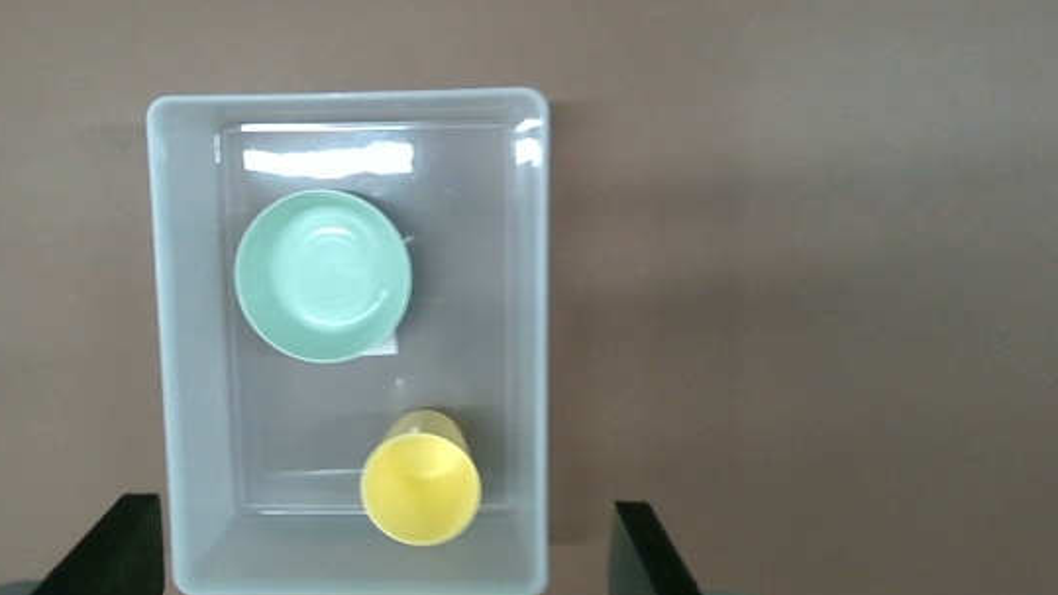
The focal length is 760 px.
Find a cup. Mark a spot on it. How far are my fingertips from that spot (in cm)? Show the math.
Where the fingertips would meet: at (388, 543), depth ≈ 16.4 cm
Cup: at (419, 478), depth ≈ 51.4 cm
Forward = object depth − fingertip depth = 51.4 − 16.4 = 35.0 cm
Right of the fingertips ≈ -0.1 cm
Down from the fingertips ≈ 8.8 cm
Distance = √(forward² + right² + down²) = √(35.0² + (-0.1)² + 8.8²) = 36.1 cm
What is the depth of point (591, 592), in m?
0.585
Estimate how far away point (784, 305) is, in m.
0.560
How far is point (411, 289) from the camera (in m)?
0.572
